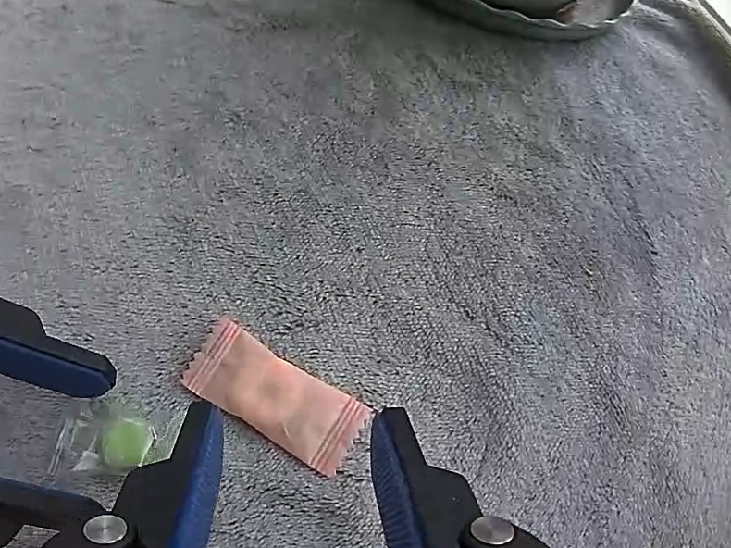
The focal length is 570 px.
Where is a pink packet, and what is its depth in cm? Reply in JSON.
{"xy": [278, 396], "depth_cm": 15.0}
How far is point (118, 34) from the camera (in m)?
0.211
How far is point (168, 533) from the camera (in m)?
0.077
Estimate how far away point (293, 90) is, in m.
0.199
